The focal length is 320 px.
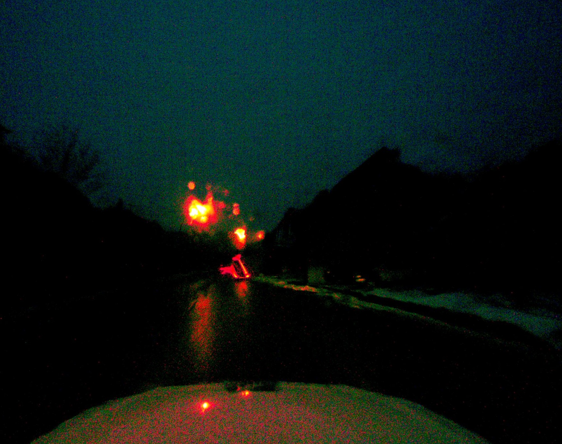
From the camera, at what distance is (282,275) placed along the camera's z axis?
30308mm

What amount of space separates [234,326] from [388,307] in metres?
5.66

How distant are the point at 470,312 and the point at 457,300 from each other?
1866mm

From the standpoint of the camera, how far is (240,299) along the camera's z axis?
13343mm

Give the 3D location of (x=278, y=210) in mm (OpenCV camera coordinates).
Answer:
(-467, -1305, 36784)

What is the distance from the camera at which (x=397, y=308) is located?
10112 millimetres

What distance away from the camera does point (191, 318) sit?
850 centimetres

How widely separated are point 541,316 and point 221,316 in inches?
310

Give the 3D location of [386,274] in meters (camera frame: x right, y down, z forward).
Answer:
(5.63, 2.78, 17.53)

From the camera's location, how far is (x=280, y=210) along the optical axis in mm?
36802

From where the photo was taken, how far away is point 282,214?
36.1 metres

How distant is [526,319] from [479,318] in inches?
38.1

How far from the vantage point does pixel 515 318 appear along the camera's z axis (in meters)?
7.71

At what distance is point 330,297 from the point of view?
14.0m

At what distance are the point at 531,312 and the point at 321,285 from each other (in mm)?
12781

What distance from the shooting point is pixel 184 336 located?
20.9 ft

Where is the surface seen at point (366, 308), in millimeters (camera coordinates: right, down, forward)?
(2842, 2867, 10790)
